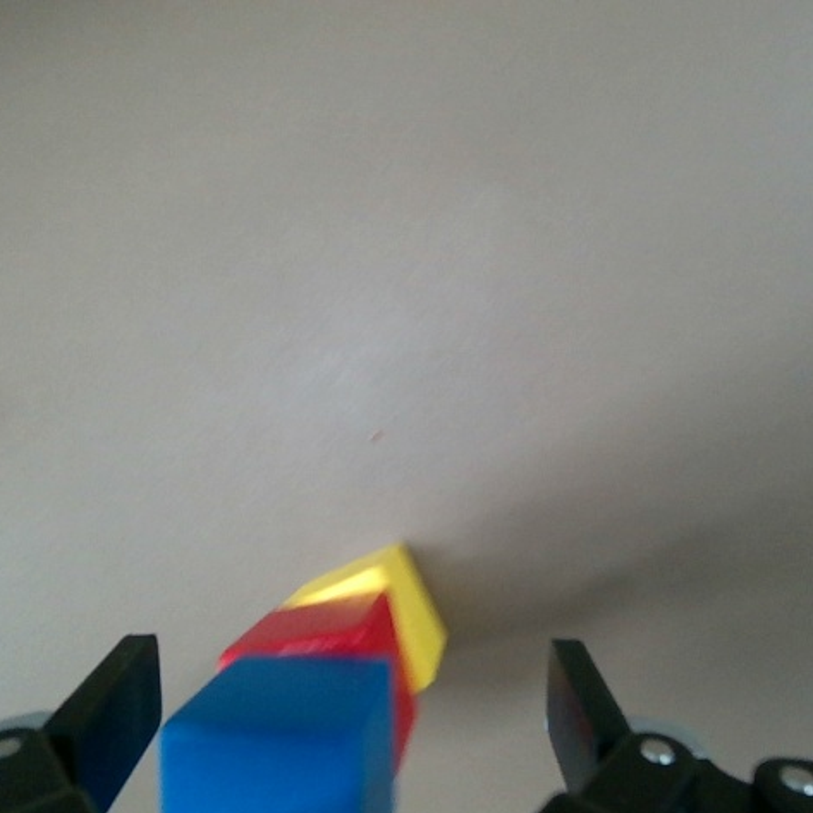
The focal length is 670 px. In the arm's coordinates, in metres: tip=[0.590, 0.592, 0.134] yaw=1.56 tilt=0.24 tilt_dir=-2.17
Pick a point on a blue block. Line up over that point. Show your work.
Blue block: pixel (284, 743)
Spot straight below the gripper: (439, 552)
Gap right in the image ≈ -0.011 m
Gap up in the image ≈ -0.012 m
Image right, in the arm's axes = (cos(yaw), sin(yaw)) = (cos(1.56), sin(1.56)) = (0.011, 1.000)
Image up, in the arm's axes = (-sin(yaw), cos(yaw)) = (-1.000, 0.011)
Move = gap right × image right + gap up × image up = -0.011 × (0.011, 1.000) + (-0.012) × (-1.000, 0.011) = (0.012, -0.011) m
Goal = tip + move = (0.590, 0.592) + (0.012, -0.011) = (0.602, 0.581) m
Distance to move = √(0.012² + (-0.011)²) = 0.016 m
Lined up before moving (within 0.02 m)? 0.016 < 0.02, so yes
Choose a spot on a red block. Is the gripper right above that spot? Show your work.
Red block: pixel (353, 626)
Spot straight below the gripper: (439, 552)
Gap right in the image ≈ -0.015 m
Gap up in the image ≈ -0.007 m
Image right, in the arm's axes = (cos(yaw), sin(yaw)) = (cos(1.56), sin(1.56)) = (0.011, 1.000)
Image up, in the arm's axes = (-sin(yaw), cos(yaw)) = (-1.000, 0.011)
Move = gap right × image right + gap up × image up = -0.015 × (0.011, 1.000) + (-0.007) × (-1.000, 0.011) = (0.007, -0.015) m
Goal = tip + move = (0.590, 0.592) + (0.007, -0.015) = (0.597, 0.577) m
Distance to move = √(0.007² + (-0.015)²) = 0.017 m
Lined up (within 0.02 m)? 0.017 < 0.02, so yes
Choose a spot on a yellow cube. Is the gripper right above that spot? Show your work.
Yellow cube: pixel (387, 571)
Spot straight below the gripper: (439, 552)
Gap right in the image ≈ -0.017 m
Gap up in the image ≈ -0.003 m
Image right, in the arm's axes = (cos(yaw), sin(yaw)) = (cos(1.56), sin(1.56)) = (0.011, 1.000)
Image up, in the arm's axes = (-sin(yaw), cos(yaw)) = (-1.000, 0.011)
Move = gap right × image right + gap up × image up = -0.017 × (0.011, 1.000) + (-0.003) × (-1.000, 0.011) = (0.003, -0.017) m
Goal = tip + move = (0.590, 0.592) + (0.003, -0.017) = (0.593, 0.575) m
Distance to move = √(0.003² + (-0.017)²) = 0.017 m
Lined up (within 0.02 m)? 0.017 < 0.02, so yes
